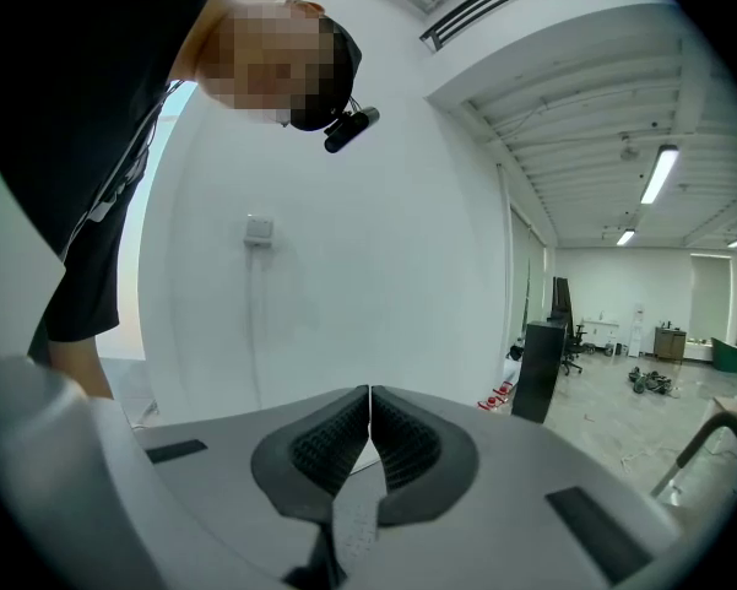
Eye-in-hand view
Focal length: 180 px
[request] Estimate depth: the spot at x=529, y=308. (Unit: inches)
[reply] 109.3
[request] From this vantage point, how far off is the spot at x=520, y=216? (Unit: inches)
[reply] 87.0
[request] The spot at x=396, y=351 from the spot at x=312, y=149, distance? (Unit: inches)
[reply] 35.3
